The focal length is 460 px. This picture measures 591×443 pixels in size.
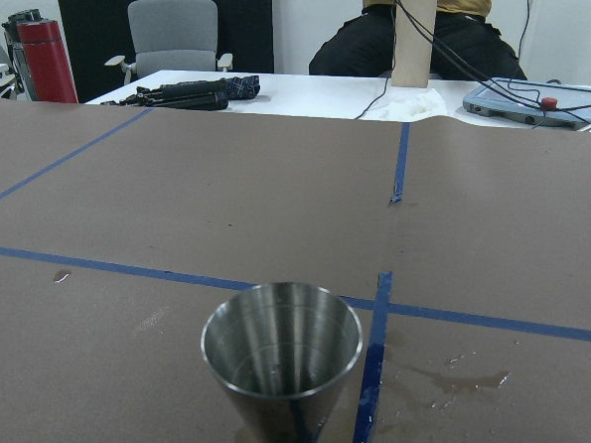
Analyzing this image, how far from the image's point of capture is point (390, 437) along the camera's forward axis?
235mm

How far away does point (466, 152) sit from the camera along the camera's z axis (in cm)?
55.4

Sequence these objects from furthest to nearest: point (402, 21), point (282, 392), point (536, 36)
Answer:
point (536, 36)
point (402, 21)
point (282, 392)

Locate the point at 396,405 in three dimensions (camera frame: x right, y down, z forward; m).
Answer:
(0.055, 0.100, 0.251)

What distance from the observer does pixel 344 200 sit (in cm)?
45.8

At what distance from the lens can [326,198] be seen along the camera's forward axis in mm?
463

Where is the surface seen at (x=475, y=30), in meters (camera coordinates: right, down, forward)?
(0.549, -0.585, 1.408)

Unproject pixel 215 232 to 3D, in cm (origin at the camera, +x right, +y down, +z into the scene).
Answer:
(-7.1, 1.0, 41.0)

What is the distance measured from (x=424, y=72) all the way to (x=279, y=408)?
1181 millimetres

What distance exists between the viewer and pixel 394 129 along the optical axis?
63.1 cm

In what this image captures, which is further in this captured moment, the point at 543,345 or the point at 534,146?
the point at 534,146

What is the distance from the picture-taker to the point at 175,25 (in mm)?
2250

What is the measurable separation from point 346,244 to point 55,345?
226mm

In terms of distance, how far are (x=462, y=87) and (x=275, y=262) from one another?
1.01m

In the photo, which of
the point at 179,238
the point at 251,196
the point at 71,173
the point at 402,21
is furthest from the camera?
the point at 402,21

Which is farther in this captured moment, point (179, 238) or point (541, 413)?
point (179, 238)

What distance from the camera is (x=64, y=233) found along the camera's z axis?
41.6cm

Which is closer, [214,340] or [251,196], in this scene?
[214,340]

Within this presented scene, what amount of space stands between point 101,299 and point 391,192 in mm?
287

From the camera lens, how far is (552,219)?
1.370ft

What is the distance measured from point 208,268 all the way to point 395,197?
0.668ft

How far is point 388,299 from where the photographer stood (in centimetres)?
32.7
